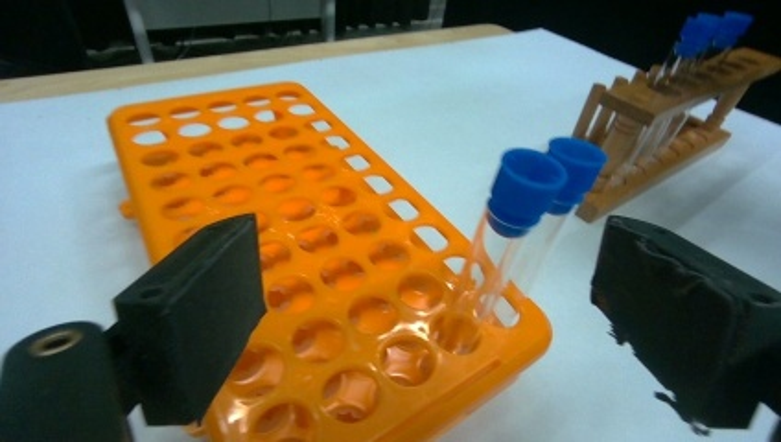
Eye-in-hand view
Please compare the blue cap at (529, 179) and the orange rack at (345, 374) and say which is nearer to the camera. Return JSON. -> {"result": "blue cap"}
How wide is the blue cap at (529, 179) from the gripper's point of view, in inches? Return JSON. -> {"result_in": 0.5}
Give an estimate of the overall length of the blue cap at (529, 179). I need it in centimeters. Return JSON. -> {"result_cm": 2.3}
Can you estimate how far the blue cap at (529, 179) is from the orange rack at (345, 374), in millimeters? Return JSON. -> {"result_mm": 87}
